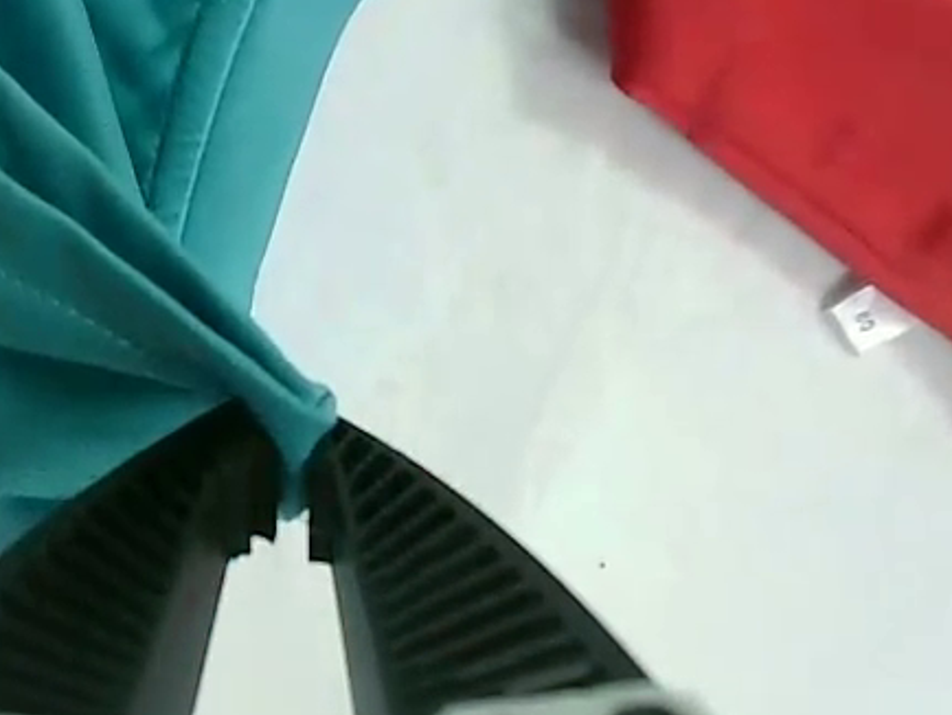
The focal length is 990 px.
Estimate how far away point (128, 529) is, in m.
0.107
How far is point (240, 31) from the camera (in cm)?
16.8
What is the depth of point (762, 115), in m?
0.179
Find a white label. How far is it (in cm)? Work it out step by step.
Position in the image: (867, 314)
Edge pixels: (855, 290), (887, 340)
Apparent size = sqrt((887 - 855)**2 + (340 - 290)**2) = 59 px
Real size ~ 1.3 cm
Depth = focal length * real size / apparent size = 990 * 1.3 / 59 = 21.8 cm
